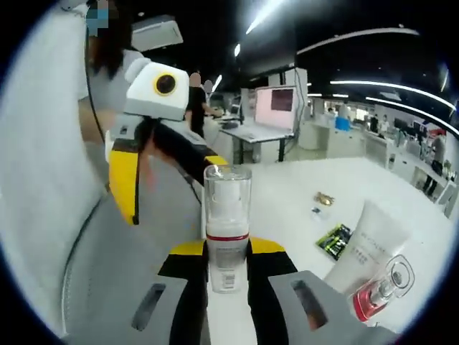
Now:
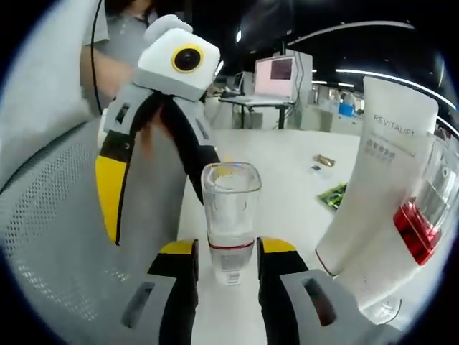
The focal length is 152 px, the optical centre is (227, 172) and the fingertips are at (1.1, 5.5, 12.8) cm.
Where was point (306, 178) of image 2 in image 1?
[306, 222]
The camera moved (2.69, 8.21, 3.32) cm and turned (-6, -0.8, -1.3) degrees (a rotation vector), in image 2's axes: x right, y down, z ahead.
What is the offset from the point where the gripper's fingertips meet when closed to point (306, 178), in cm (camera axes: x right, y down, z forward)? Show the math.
In image 1: (306, 222)
Lens distortion: too large to triangulate
Estimated depth ≈ 29.7 cm
Right of the camera ≈ 17.1 cm
Down from the camera ≈ 1.2 cm
Offset = (right, down, depth) - fingertips = (17.1, 1.2, 29.7) - (1.1, 5.5, 12.8) = (16.0, -4.3, 16.9) cm
Would closing now pinch that exact spot? no
